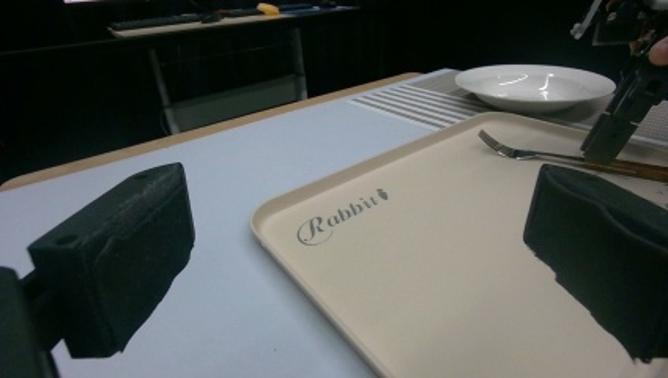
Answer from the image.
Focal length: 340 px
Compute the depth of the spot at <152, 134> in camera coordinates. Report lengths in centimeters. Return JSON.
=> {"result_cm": 163.2}
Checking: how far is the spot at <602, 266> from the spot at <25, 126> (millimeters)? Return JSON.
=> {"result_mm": 1809}
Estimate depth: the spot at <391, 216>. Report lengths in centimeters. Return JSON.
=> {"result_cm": 29.9}
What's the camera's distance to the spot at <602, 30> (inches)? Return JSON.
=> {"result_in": 12.0}
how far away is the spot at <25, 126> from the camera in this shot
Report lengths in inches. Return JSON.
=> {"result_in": 52.5}
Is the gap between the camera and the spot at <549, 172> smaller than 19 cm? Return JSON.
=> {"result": true}
